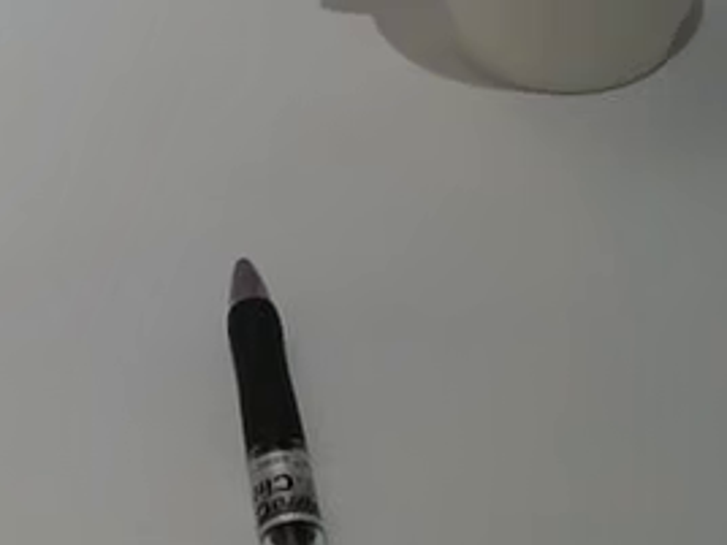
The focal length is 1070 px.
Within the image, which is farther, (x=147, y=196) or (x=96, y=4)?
(x=96, y=4)

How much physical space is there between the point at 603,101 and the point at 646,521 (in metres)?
0.126

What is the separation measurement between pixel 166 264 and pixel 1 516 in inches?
2.82

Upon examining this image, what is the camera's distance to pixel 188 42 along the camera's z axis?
310 mm

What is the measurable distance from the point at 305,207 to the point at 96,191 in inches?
2.12

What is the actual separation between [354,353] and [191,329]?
3.6cm

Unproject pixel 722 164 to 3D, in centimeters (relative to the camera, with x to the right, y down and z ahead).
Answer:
(8.2, -2.5, 25.9)

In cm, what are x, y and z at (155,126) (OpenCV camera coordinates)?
(-5.5, -3.9, 28.1)

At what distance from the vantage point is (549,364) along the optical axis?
8.49 inches

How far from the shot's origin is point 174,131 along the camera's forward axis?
278mm

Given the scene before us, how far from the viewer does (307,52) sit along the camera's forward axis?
302 mm

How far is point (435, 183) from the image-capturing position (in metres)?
0.258

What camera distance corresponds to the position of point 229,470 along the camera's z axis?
200 millimetres

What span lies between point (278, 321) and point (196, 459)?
3.5 centimetres

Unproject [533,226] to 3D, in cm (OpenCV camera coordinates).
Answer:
(3.7, -1.0, 24.5)

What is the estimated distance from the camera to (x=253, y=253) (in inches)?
9.58

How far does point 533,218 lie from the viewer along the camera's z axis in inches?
9.75

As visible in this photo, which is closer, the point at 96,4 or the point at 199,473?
the point at 199,473

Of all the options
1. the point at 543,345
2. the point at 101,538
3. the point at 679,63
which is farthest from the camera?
the point at 679,63

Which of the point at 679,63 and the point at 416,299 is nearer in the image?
the point at 416,299

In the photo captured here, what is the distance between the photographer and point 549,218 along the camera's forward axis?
0.247m

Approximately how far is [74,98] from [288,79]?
6.0cm

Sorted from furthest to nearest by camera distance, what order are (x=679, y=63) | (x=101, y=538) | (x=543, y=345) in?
1. (x=679, y=63)
2. (x=543, y=345)
3. (x=101, y=538)
